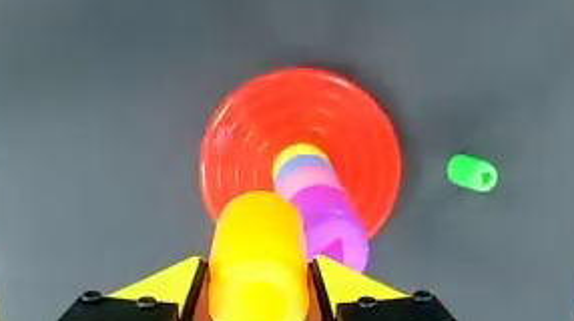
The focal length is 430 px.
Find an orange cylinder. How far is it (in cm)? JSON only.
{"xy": [259, 269], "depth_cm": 10.5}
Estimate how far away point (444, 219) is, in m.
0.370
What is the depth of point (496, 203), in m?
0.370
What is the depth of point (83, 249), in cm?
36.7
